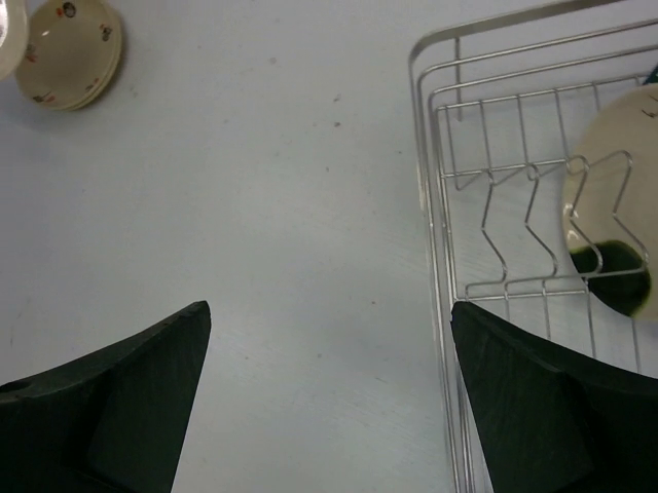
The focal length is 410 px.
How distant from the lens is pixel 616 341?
1.058ft

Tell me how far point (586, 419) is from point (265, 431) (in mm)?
374

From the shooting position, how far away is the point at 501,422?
0.106 m

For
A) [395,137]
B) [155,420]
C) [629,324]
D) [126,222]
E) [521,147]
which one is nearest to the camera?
[155,420]

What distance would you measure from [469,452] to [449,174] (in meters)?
0.246

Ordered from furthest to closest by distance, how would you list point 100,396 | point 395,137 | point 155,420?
1. point 395,137
2. point 155,420
3. point 100,396

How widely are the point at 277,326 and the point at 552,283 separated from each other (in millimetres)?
254

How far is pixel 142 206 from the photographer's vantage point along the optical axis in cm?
45.9

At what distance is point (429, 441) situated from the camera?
1.164 ft

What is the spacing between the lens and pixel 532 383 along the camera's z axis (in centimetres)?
9.0

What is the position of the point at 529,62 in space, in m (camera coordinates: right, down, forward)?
(0.178, -0.170, 0.364)

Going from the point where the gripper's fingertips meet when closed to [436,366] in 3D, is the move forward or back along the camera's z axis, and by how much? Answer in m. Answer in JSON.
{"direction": "forward", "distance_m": 0.211}

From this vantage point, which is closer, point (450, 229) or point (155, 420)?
point (155, 420)

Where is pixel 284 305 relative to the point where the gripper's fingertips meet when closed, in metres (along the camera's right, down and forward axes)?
(-0.047, 0.033, 0.254)

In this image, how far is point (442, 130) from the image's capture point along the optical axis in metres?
0.379

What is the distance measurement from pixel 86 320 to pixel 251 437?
0.238m

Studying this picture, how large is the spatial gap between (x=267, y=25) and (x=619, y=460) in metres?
0.483

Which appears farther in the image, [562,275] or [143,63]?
[143,63]

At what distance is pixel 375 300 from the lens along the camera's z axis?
37.9cm

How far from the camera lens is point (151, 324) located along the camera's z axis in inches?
17.36

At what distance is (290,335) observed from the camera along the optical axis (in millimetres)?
398

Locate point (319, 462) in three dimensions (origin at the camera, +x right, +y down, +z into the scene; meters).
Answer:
(-0.014, 0.201, 0.378)

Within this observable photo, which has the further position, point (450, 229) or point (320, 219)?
point (320, 219)

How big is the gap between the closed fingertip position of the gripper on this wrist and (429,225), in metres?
0.246

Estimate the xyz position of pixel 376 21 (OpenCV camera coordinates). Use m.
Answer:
(0.044, -0.232, 0.407)

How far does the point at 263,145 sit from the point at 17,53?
25.0 cm

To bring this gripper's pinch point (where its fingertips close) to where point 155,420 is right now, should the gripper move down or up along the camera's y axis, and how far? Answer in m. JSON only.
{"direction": "down", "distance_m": 0.021}
